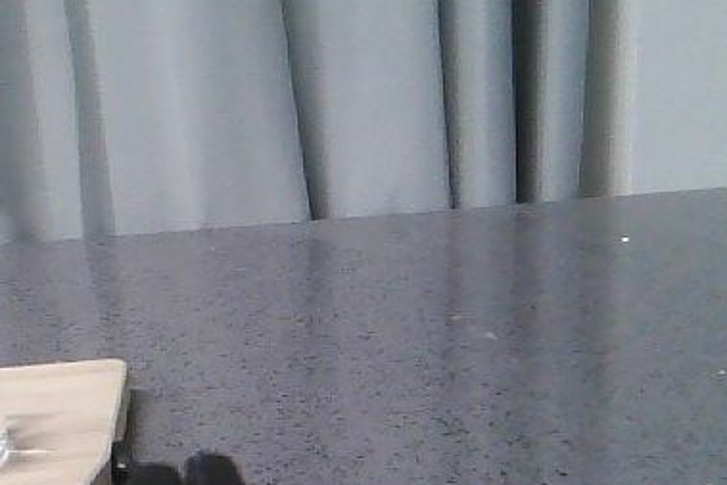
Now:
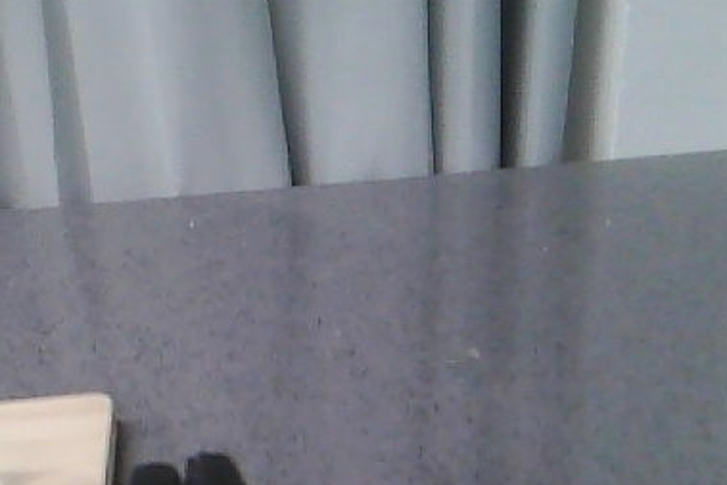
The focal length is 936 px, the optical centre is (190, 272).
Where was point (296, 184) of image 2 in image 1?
[315, 218]
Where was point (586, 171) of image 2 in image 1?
[602, 203]
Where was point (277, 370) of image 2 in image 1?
[292, 351]
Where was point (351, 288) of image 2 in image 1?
[368, 291]
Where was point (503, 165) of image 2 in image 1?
[520, 201]
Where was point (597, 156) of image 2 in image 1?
[613, 192]
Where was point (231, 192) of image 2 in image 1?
[250, 226]
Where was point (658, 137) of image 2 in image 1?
[673, 173]
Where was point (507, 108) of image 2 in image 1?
[521, 146]
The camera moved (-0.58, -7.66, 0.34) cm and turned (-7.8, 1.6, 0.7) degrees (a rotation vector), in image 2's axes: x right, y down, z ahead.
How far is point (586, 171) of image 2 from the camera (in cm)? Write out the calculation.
Match in image 1: (602, 203)
Lens distortion: small
With the camera's turn undone = (602, 203) rotated by (7.8, -1.6, -0.7) degrees = (577, 69)
Disparity in y = 69 - 171 = -102 px
Pixels from centre = 69 - 272 = -203 px
Depth = (focal length * move down - pixels from centre * move ahead) / disparity = (936 * (-7.66) - (-203) * 0.34) / (-102) = (-7169.76 - (-69.02)) / (-102) = -7100.74 / (-102) = 69.6 cm
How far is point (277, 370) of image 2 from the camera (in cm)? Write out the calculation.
Match in image 1: (292, 351)
Lens distortion: small
With the camera's turn undone = (292, 351) rotated by (7.8, -1.6, -0.7) degrees = (266, 222)
Disparity in y = 222 - 370 = -148 px
Pixels from centre = 222 - 272 = -50 px
Depth = (focal length * move down - pixels from centre * move ahead) / disparity = (936 * (-7.66) - (-50) * 0.34) / (-148) = (-7169.76 - (-17)) / (-148) = -7152.76 / (-148) = 48.3 cm
